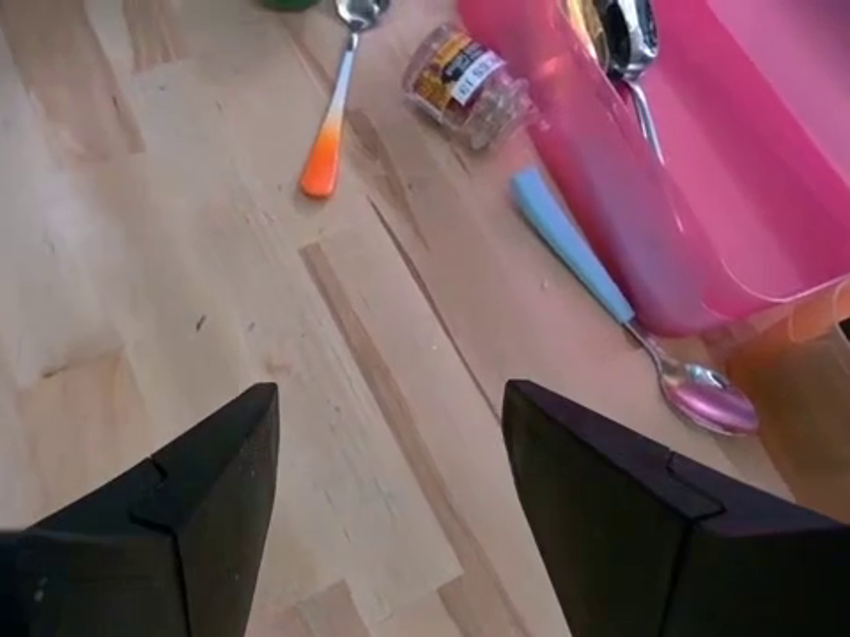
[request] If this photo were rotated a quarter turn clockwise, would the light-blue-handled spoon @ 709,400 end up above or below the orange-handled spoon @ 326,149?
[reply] below
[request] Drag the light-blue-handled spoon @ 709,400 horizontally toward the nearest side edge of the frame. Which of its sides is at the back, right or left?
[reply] left
